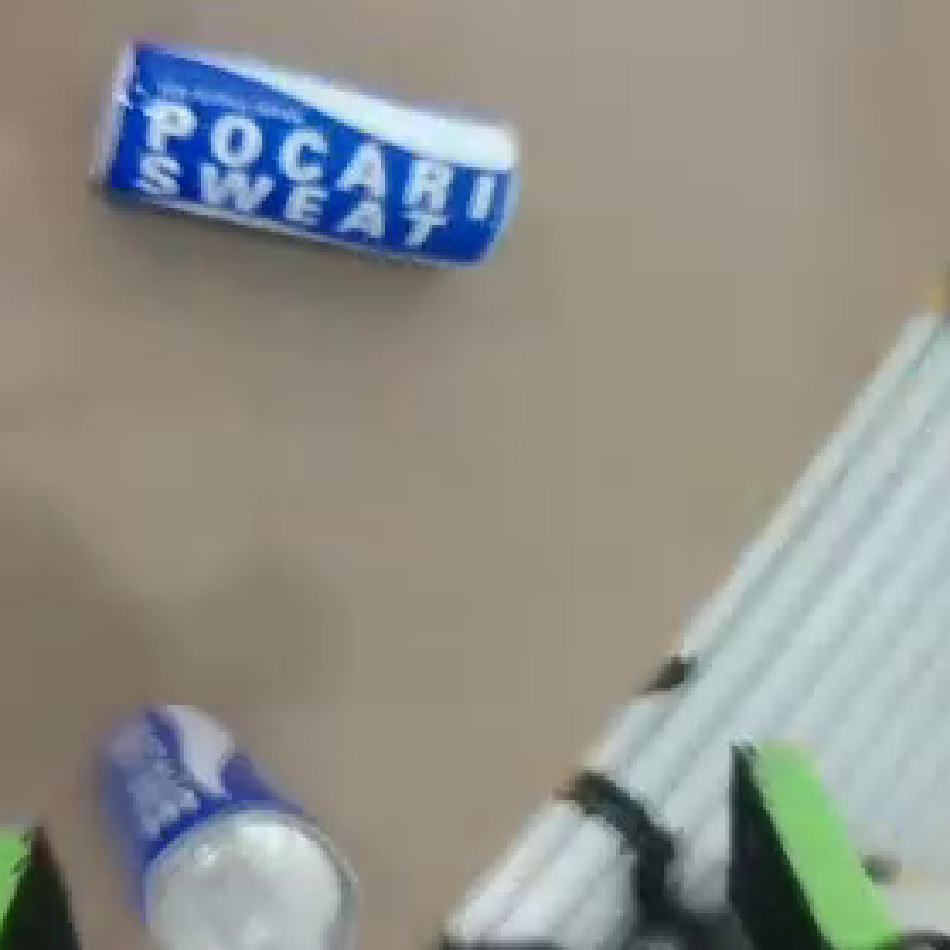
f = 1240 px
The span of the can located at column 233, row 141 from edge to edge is 1.9in.
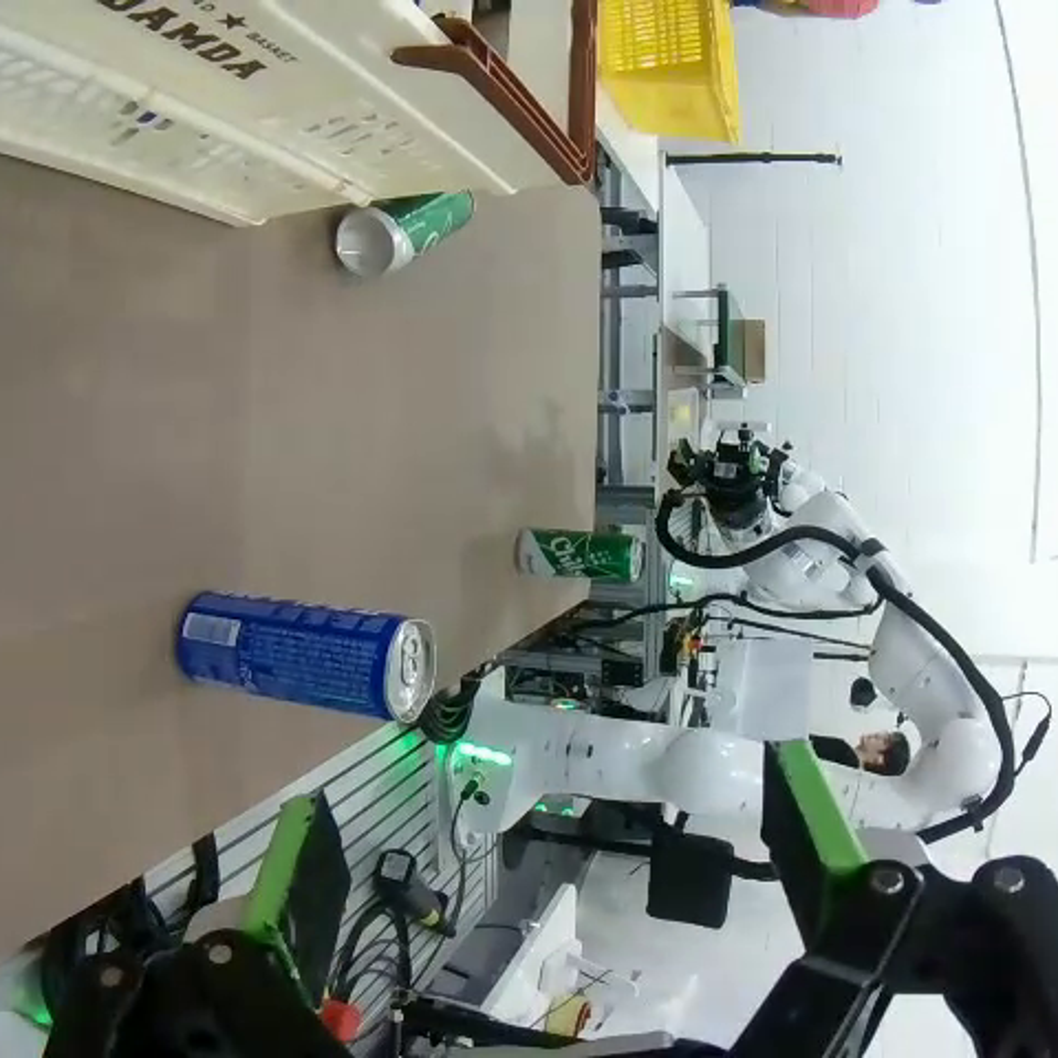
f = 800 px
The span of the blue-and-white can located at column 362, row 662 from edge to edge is 1.9in.
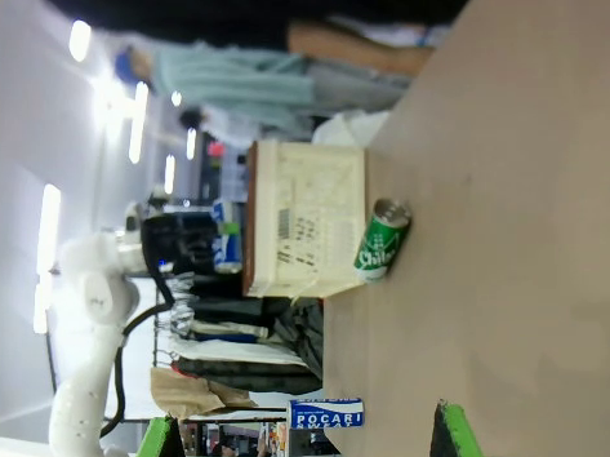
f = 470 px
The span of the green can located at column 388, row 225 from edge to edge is 2.1in.
